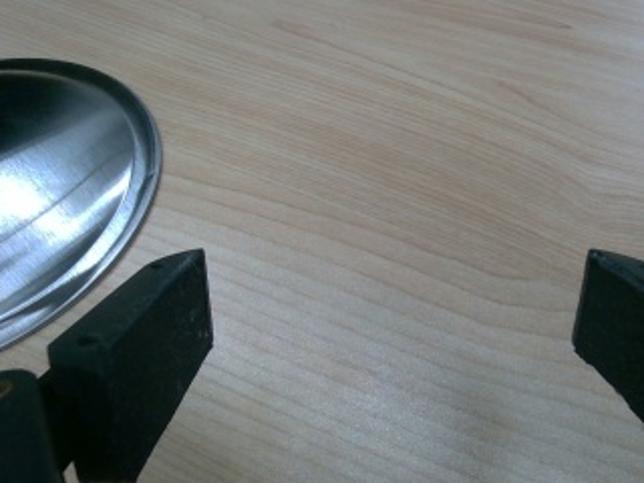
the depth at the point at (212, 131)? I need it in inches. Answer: 7.3 in.
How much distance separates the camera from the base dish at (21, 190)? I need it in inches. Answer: 6.8 in.
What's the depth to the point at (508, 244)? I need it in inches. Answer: 5.9 in.
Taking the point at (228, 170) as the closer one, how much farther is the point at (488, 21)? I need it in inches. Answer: 1.7 in.
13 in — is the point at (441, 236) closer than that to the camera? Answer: Yes.
